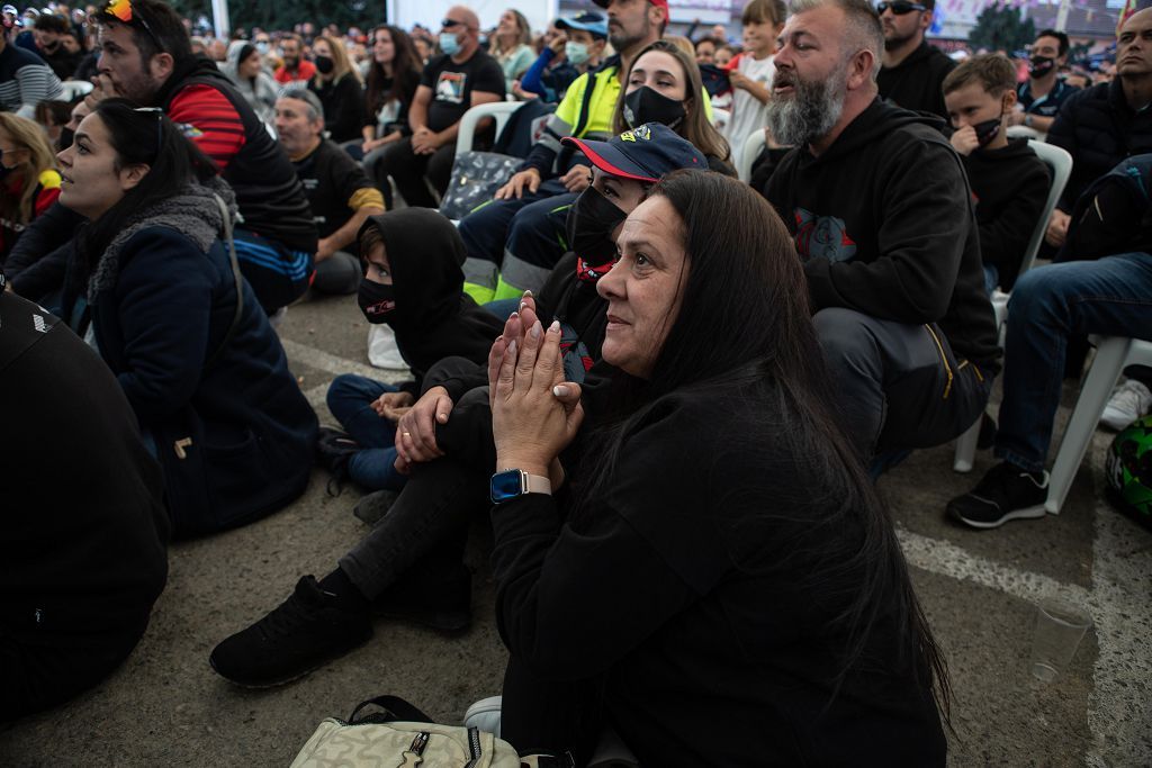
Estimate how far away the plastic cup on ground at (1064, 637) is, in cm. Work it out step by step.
Opposite edges: (1070, 608), (1035, 678)
Physical span ≈ 22.0 cm
Span in pixels = √((1070 - 1035)² + (678 - 608)²) = 78 px
Focal length ≈ 770 px
Distance = focal length · physical span / span in pixels = 770 · 22.0 / 78 = 217.2 cm
